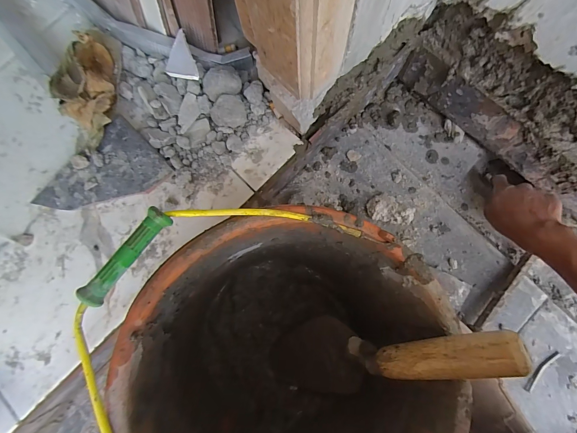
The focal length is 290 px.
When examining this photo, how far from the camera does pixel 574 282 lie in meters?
0.322

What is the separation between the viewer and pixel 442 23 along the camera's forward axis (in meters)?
0.366

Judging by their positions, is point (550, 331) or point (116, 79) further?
point (550, 331)

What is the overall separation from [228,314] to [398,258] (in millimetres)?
237

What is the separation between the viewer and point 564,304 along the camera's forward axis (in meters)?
0.431

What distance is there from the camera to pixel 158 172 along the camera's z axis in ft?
1.210

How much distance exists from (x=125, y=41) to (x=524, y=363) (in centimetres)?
54.9

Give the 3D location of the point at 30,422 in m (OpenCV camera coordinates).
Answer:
(-0.322, 0.258, 0.360)

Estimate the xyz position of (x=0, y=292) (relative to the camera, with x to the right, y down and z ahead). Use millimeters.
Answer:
(-366, 97, 366)

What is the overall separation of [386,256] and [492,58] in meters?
0.298

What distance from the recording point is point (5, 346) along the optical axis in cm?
35.8

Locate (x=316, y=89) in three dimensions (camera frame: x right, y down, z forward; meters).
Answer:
(0.027, -0.123, 0.280)

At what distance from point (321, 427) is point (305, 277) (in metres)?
0.177

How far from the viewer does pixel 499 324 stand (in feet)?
1.388

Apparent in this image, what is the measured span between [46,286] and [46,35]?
0.341m

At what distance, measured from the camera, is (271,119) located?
1.273ft

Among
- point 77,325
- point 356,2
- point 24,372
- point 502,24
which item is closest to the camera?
point 77,325

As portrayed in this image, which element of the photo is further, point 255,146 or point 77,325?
point 255,146

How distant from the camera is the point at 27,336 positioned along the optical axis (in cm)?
36.0

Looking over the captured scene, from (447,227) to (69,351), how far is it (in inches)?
21.31

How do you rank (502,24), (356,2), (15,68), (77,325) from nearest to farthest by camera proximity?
(77,325)
(356,2)
(502,24)
(15,68)

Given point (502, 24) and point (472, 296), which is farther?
point (472, 296)

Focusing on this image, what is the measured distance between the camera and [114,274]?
19.8 centimetres
